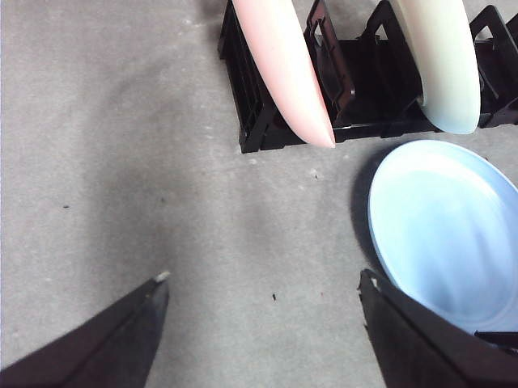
Is a right pan the correct fix for the rack near (364, 90) being off-centre?
A: yes
B: no
A
Which half of the photo should I crop off to keep the part of the rack near (364, 90), left or right?
A: right
B: left
B
Is a rightward sweep from the image centre the one that risks meeting the blue plate near (445, 227)?
A: no
B: yes
B
